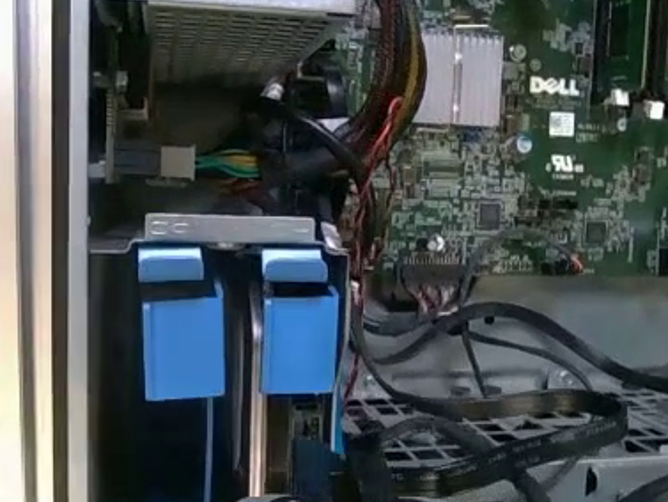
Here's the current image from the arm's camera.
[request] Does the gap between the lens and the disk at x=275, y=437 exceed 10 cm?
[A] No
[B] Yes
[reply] B
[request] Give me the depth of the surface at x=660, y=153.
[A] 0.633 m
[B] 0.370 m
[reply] B
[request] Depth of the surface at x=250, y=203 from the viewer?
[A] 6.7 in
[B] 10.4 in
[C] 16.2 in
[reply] B
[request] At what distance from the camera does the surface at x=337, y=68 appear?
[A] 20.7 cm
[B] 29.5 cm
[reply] B
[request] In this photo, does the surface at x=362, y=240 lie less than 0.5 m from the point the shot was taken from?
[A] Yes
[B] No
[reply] A
